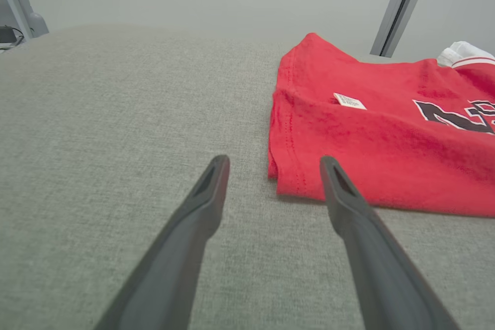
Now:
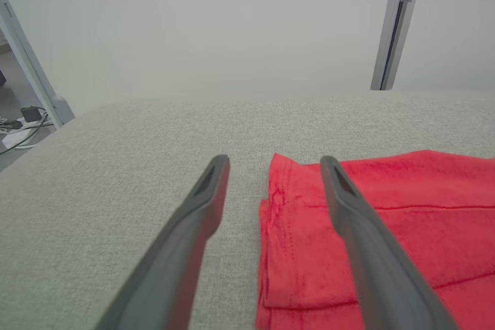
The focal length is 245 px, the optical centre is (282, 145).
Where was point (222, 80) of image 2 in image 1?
[217, 24]
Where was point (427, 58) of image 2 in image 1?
[429, 38]
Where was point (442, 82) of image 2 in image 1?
hidden
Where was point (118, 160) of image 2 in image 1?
[96, 70]
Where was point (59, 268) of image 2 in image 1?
[21, 158]
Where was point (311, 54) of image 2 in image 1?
[314, 12]
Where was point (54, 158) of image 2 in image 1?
[26, 61]
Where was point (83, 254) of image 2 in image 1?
[48, 149]
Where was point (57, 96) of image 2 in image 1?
[34, 13]
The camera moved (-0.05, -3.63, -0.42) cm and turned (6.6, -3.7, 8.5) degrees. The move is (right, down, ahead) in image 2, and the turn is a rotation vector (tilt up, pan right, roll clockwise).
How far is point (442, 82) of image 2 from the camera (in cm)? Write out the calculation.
Match in image 1: hidden, so can't triangulate
Estimated depth ≈ 69.9 cm
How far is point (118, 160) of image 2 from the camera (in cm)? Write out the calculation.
Match in image 1: (96, 70)
Lens distortion: too large to triangulate
Estimated depth ≈ 26.5 cm
